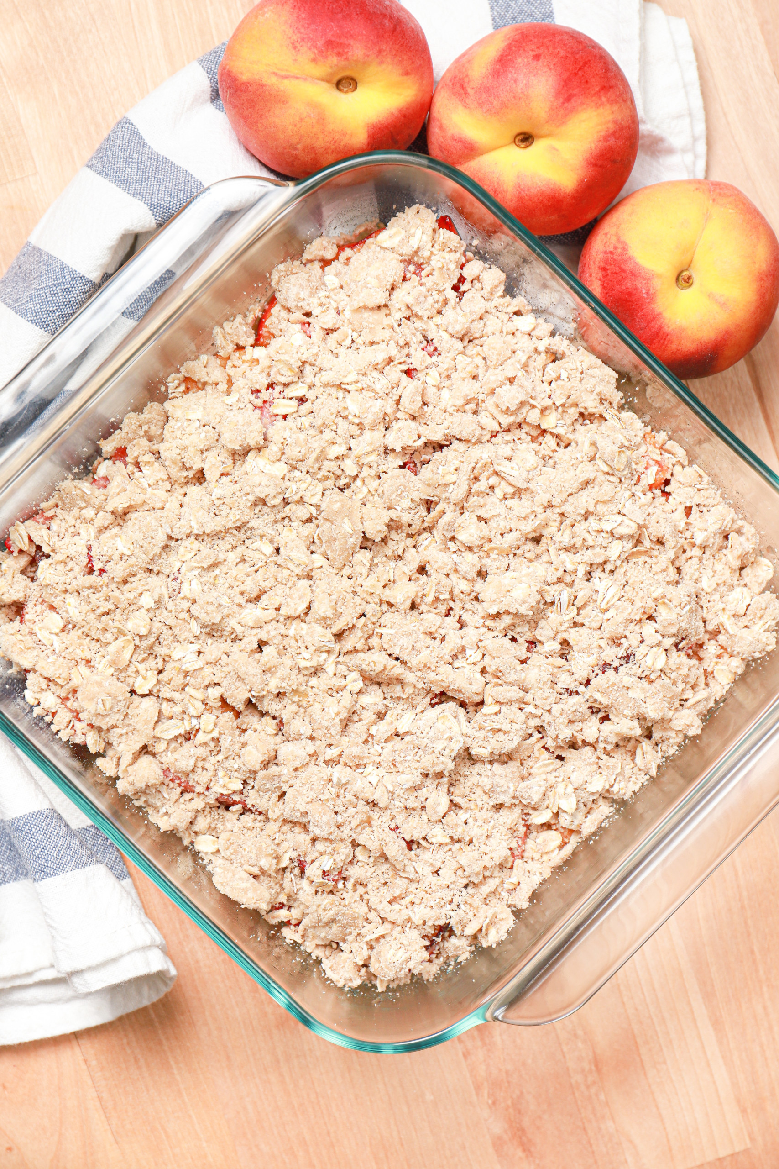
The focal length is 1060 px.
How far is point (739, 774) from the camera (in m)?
0.39
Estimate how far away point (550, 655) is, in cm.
37.9
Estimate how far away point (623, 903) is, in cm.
37.7
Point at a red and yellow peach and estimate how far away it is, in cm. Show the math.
Pixel: (537, 124)
Edge pixels: (460, 56), (617, 192)
Size in the image = √((617 - 460)² + (192 - 56)²) = 208 px
Real size ≈ 7.5 cm
Depth = focal length × real size / size in the image = 1060 × 7.5 / 208 = 38.2 cm
